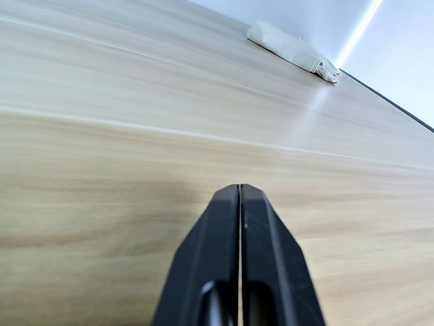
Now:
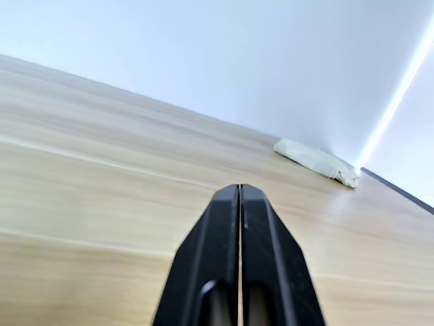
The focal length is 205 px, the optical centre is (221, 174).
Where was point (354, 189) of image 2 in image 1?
[334, 84]
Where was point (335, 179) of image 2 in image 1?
[315, 73]
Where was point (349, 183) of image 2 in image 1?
[330, 77]
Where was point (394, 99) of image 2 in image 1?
out of view
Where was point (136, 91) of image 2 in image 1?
out of view
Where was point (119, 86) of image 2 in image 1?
out of view
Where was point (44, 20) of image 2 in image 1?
out of view
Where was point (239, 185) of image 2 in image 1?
on the gripper
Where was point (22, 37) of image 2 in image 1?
out of view
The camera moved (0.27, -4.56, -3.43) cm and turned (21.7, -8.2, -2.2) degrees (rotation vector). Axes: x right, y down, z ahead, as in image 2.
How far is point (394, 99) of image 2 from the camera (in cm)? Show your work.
Match in image 1: out of view, so can't triangulate
Estimated depth ≈ 70.3 cm
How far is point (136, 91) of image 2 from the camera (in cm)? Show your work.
Match in image 1: out of view, so can't triangulate
Estimated depth ≈ 58.7 cm
